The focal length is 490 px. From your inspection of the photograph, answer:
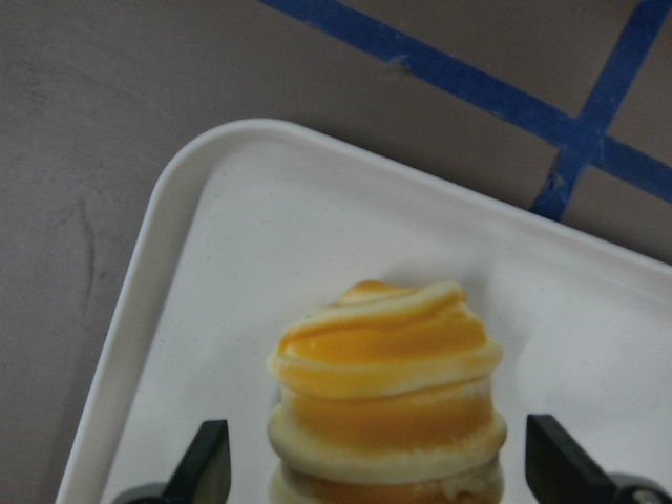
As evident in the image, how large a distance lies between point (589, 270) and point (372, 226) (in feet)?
0.228

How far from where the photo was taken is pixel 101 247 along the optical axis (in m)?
0.158

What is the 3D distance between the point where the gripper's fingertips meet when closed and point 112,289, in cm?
9.8

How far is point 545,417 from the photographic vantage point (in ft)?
0.462

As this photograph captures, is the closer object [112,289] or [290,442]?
[290,442]

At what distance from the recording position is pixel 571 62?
0.147 metres

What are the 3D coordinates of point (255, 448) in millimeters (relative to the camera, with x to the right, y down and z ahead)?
(-29, 68, 164)

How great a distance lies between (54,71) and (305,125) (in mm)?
81

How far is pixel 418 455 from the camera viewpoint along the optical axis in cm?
12.0

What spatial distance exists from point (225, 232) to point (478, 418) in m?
0.093

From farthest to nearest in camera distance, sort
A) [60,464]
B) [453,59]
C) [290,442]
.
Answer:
[60,464] → [453,59] → [290,442]

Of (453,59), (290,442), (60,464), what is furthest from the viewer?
(60,464)

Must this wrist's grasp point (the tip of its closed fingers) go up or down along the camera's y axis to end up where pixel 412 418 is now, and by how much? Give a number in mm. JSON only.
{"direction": "up", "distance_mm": 18}

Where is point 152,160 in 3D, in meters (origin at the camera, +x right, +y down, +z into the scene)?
(-0.060, -0.028, 0.154)

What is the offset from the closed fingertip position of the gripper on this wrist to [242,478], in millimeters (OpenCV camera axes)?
(-45, 18, 6)

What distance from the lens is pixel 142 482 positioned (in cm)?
16.7

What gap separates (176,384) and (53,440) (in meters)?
0.050

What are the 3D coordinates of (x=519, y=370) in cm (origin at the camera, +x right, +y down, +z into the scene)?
(5.8, 4.0, 15.8)

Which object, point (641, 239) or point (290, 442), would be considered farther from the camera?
point (641, 239)

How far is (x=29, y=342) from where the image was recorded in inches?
6.43

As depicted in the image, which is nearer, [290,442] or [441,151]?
[290,442]

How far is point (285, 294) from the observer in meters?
0.157

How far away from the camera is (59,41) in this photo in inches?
5.92

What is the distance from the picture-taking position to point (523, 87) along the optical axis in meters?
0.149

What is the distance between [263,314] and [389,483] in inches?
2.56

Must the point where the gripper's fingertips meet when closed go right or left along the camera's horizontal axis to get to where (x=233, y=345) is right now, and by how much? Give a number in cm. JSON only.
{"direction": "left", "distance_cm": 4.7}

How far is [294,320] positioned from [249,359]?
0.066 feet
